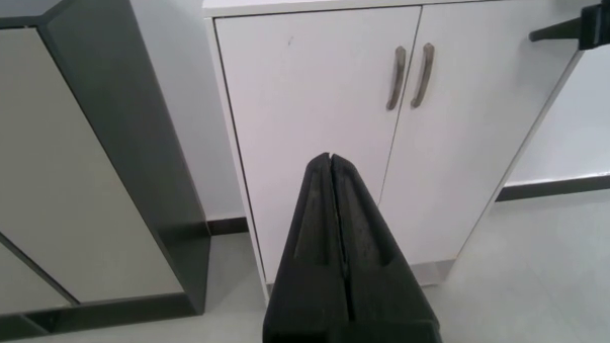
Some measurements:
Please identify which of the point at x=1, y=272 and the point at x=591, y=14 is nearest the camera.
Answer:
the point at x=591, y=14
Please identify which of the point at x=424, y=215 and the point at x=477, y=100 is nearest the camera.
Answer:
the point at x=477, y=100
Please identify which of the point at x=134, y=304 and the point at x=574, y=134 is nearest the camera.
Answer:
the point at x=134, y=304
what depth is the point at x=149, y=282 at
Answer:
around 73.9 centimetres
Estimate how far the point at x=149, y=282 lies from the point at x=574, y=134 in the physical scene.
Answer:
around 127.0 centimetres
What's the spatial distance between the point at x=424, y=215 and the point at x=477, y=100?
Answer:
around 28.1 centimetres
